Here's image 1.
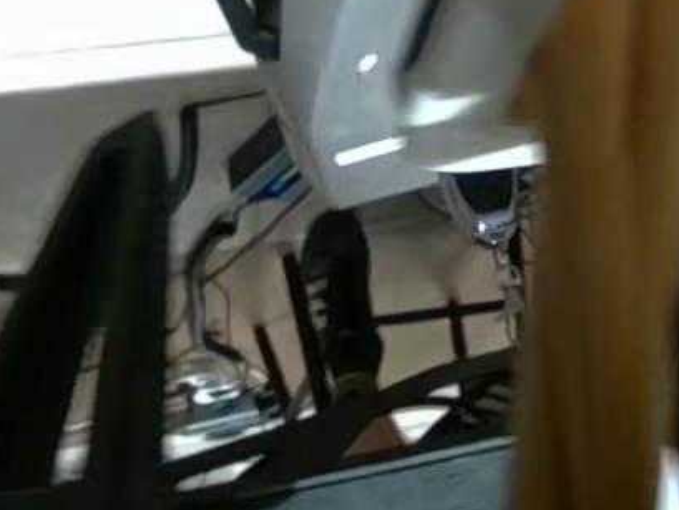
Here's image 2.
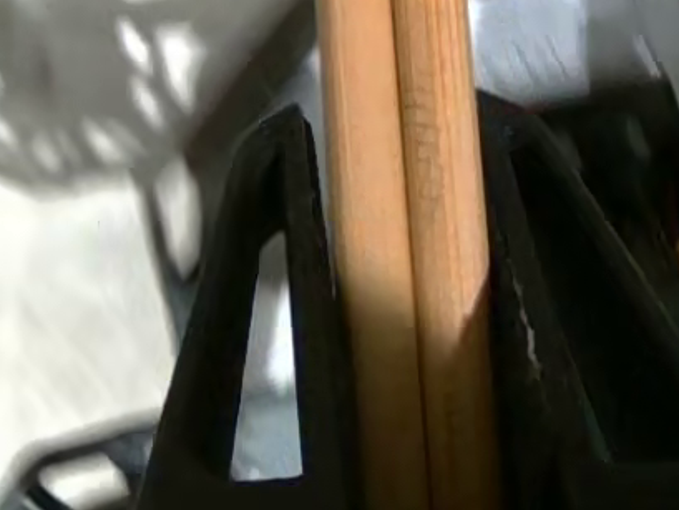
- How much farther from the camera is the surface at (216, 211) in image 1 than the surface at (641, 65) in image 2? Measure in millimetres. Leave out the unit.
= 576
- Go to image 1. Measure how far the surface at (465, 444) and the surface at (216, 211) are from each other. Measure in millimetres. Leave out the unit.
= 1036
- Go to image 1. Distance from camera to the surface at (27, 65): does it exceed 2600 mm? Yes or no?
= No.
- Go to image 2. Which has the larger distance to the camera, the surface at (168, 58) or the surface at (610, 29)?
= surface at (168, 58)
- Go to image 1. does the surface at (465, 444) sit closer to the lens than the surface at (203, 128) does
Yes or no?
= Yes.
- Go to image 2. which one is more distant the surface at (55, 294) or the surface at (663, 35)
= surface at (55, 294)
